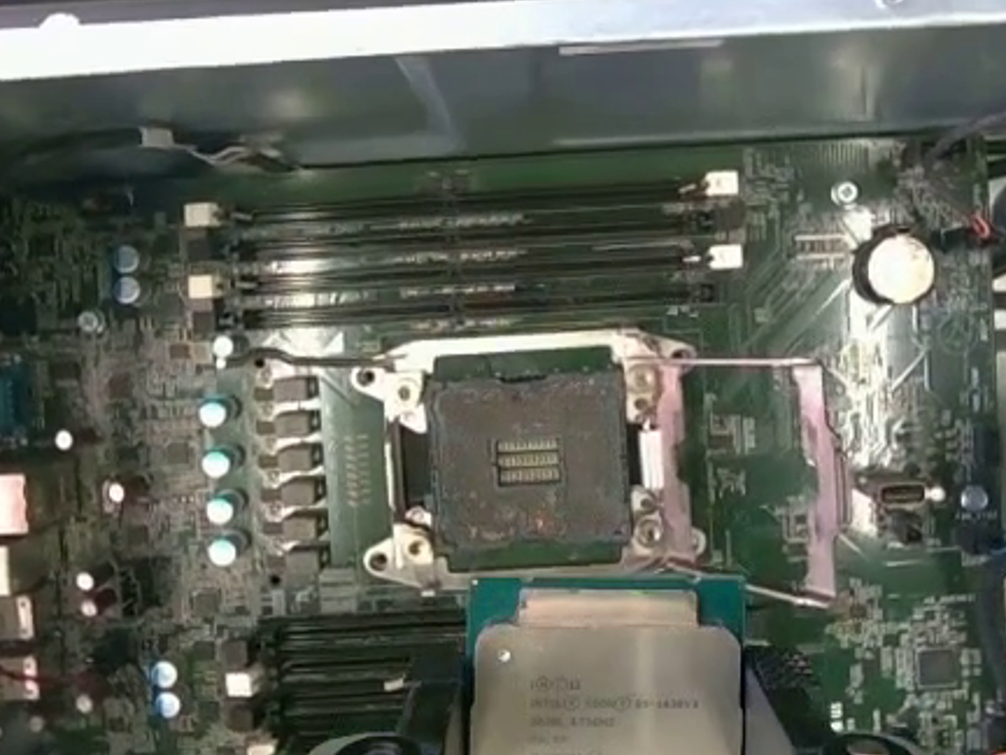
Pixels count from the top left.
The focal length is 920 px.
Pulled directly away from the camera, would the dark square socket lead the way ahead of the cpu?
yes
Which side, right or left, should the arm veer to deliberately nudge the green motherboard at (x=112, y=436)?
left
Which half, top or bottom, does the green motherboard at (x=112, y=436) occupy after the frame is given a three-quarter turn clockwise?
bottom
